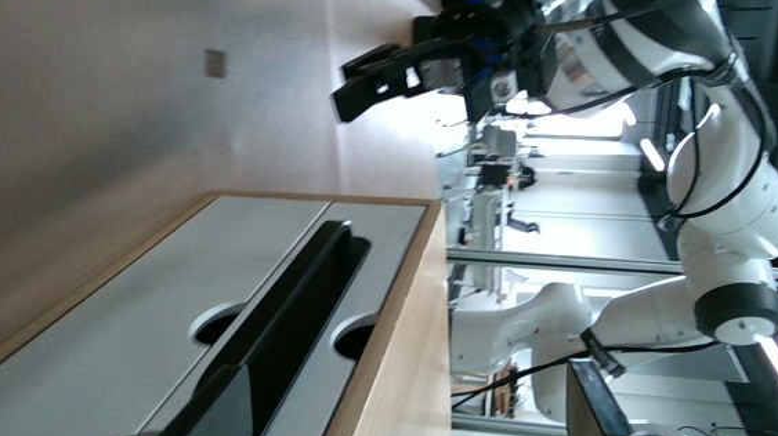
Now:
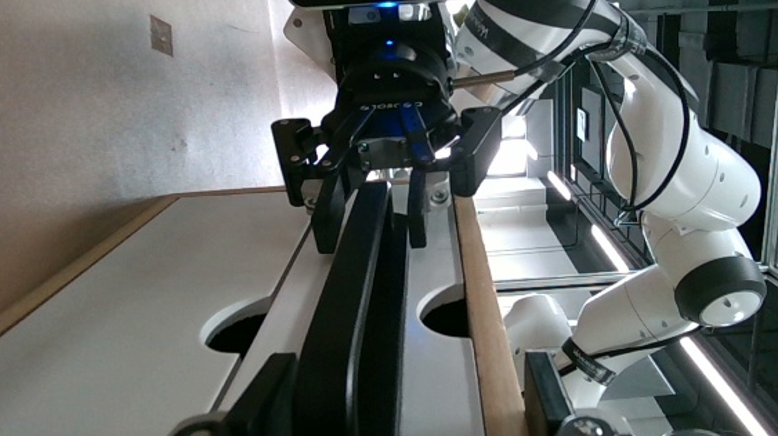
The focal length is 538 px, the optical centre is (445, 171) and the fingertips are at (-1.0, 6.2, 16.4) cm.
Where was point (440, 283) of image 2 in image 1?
[365, 309]
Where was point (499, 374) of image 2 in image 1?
[352, 403]
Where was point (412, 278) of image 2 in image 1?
[346, 299]
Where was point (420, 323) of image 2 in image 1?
[330, 345]
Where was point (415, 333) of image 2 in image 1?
[319, 355]
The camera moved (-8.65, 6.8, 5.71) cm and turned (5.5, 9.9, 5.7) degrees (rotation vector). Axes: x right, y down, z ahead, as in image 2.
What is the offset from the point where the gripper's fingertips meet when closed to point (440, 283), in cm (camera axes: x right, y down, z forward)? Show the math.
Match in image 1: (365, 309)
Lens distortion: small
Without the rotation = (365, 309) rotated by (-5.5, -9.9, -5.7) degrees = (281, 385)
Parallax in x = 281 − 440 = -159 px
Pixels from centre = 281 − 445 = -164 px
Depth = (focal length × move right − pixels from centre × move ahead) ÷ parallax = (538 × (-8.65) − (-164) × 5.71) ÷ (-159) = (-4653.7 − (-936.44)) ÷ (-159) = -3717.26 ÷ (-159) = 23.4 cm
Right of the camera = (x − centre x) × depth ÷ focal length = (440 − 445) × 23.4 ÷ 538 = -0.2 cm
Down from the camera = (y − centre y) × depth ÷ focal length = (283 − 171) × 23.4 ÷ 538 = 4.9 cm
Offset = (right, down, depth) − fingertips = (-0.2, 4.9, 23.4) − (-1.0, 6.2, 16.4) = (0.8, -1.3, 7.0) cm
Is that point where the fingertips would close? no
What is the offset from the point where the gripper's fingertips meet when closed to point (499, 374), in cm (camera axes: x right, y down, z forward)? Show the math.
Match in image 1: (352, 403)
Lens distortion: small
Without the rotation = (352, 403) rotated by (-5.5, -9.9, -5.7) degrees = (274, 493)
Parallax in x = 274 − 499 = -225 px
Pixels from centre = 274 − 445 = -171 px
Depth = (focal length × move right − pixels from centre × move ahead) ÷ parallax = (538 × (-8.65) − (-171) × 5.71) ÷ (-225) = (-4653.7 − (-976.41)) ÷ (-225) = -3677.29 ÷ (-225) = 16.3 cm
Right of the camera = (x − centre x) × depth ÷ focal length = (499 − 445) × 16.3 ÷ 538 = 1.6 cm
Down from the camera = (y − centre y) × depth ÷ focal length = (374 − 171) × 16.3 ÷ 538 = 6.2 cm
Offset = (right, down, depth) − fingertips = (1.6, 6.2, 16.3) − (-1.0, 6.2, 16.4) = (2.6, 0.0, -0.1) cm
Is that point where the fingertips would close? maybe
